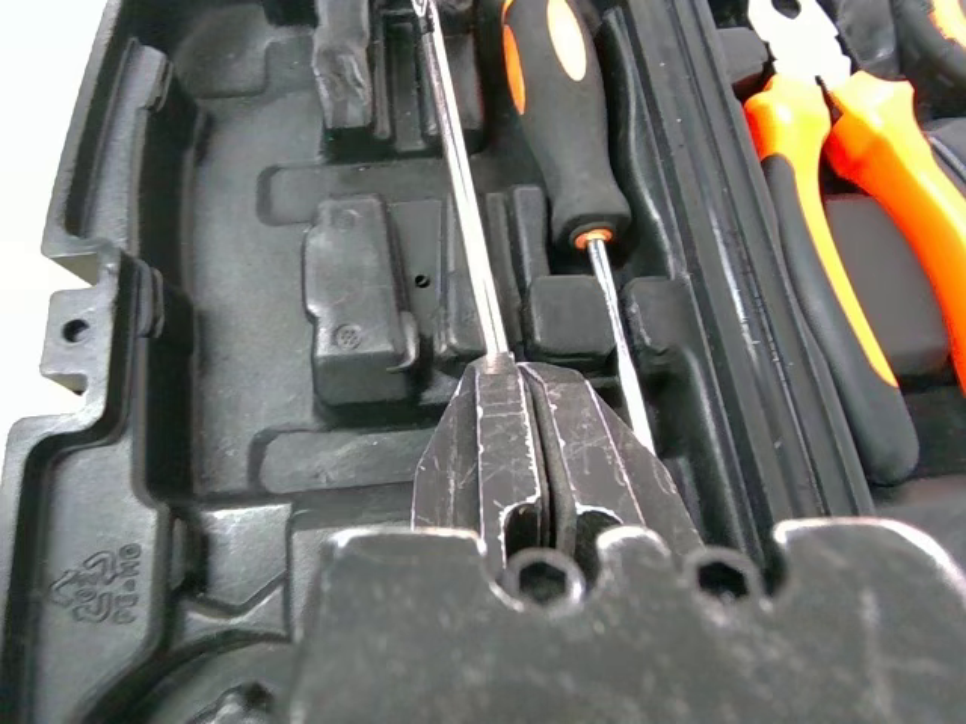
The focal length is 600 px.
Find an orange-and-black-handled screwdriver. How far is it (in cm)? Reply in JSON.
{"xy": [548, 46], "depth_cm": 15.4}
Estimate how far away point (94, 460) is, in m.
0.113
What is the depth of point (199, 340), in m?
0.142
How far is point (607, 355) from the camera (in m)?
0.128
